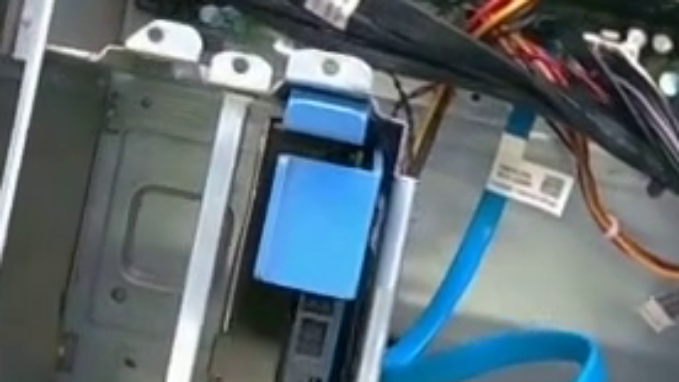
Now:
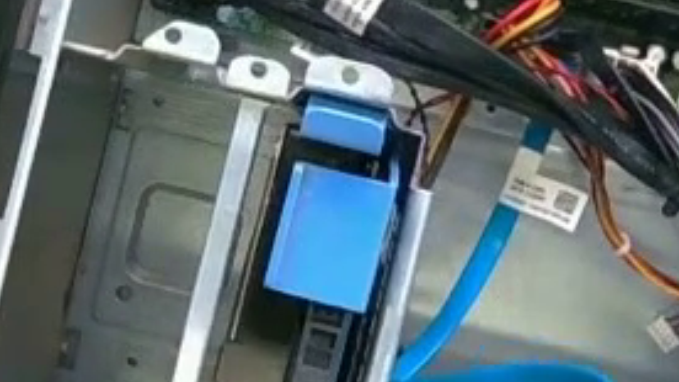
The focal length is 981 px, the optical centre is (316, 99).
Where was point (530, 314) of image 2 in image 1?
[522, 299]
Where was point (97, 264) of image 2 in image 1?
[91, 268]
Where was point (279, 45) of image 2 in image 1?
[262, 42]
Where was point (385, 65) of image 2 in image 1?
[366, 57]
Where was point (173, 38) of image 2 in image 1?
[155, 37]
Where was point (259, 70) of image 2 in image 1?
[241, 65]
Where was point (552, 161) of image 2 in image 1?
[536, 146]
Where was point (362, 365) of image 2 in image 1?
[356, 354]
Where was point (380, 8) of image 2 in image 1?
[360, 2]
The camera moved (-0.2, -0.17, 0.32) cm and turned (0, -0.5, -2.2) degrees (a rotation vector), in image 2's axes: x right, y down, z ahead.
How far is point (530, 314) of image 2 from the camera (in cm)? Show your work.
Match in image 1: (522, 299)
Lens distortion: small
Without the rotation = (522, 299) rotated by (0, 0.5, 2.2) degrees = (523, 307)
Disparity in x = 523 - 530 = -7 px, too small to triangulate
Depth by eye ≈ 34.7 cm
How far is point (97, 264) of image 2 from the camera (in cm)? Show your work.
Match in image 1: (91, 268)
Lens distortion: small
Without the rotation = (91, 268) rotated by (0, 0.5, 2.2) degrees = (94, 259)
Disparity in y = 259 - 264 = -5 px, too small to triangulate
Depth by eye ≈ 34.9 cm
